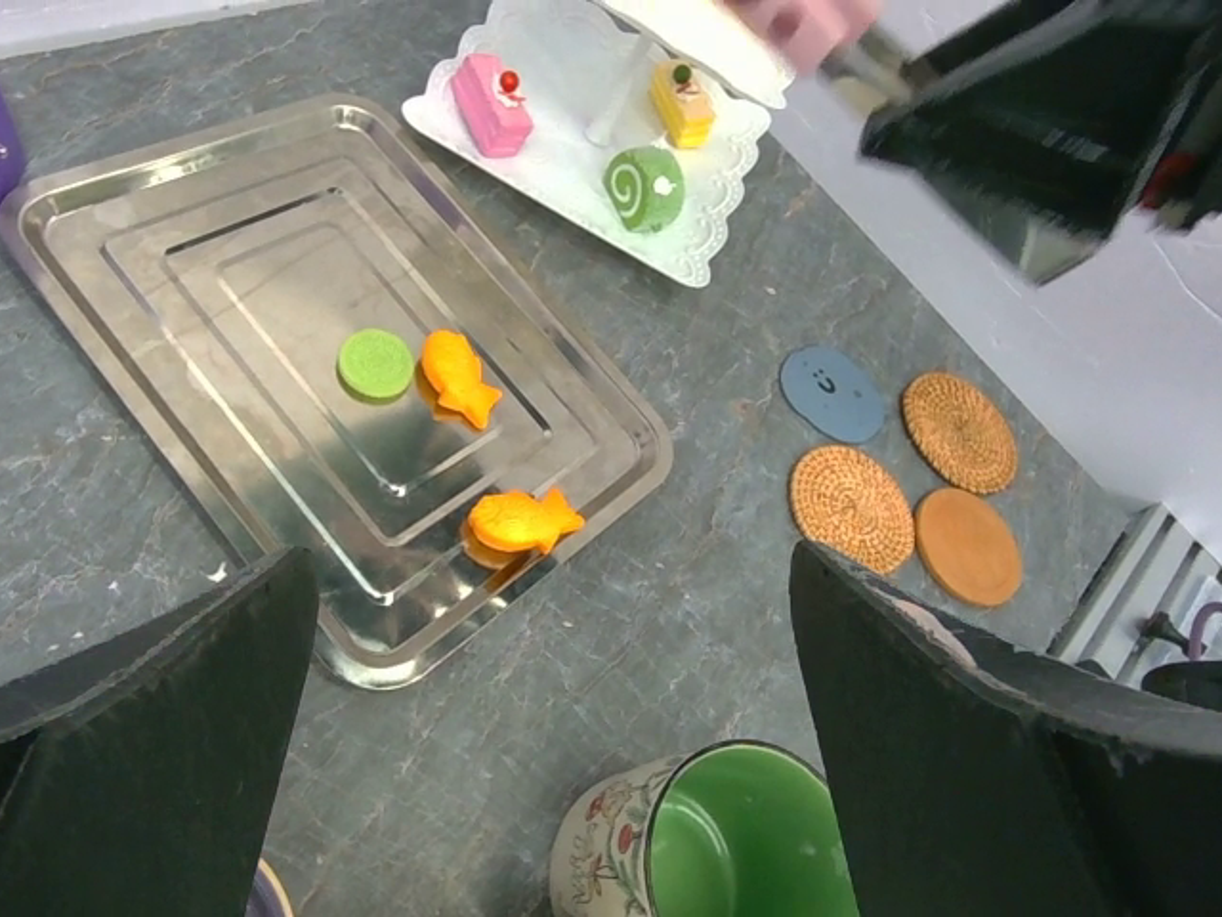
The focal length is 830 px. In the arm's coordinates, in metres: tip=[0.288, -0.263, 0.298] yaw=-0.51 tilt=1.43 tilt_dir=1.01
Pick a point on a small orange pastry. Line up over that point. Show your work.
Small orange pastry: at (449, 362)
Where the gripper would land: (356, 801)
Gap right in the picture ≈ 0.022 m
Gap up in the picture ≈ 0.239 m
Picture right, in the arm's axes = (cos(yaw), sin(yaw)) = (cos(-0.51), sin(-0.51)) = (0.873, -0.488)
Picture up, in the arm's axes = (-sin(yaw), cos(yaw)) = (0.488, 0.873)
Move = gap right · picture right + gap up · picture up = 0.022 · (0.873, -0.488) + 0.239 · (0.488, 0.873) = (0.136, 0.198) m
Goal = tip + move = (0.288, -0.263) + (0.136, 0.198) = (0.424, -0.065) m
Distance to move = √(0.136² + 0.198²) = 0.240 m
Lined up already (within 0.02 m)? 0.240 ≥ 0.02, so no
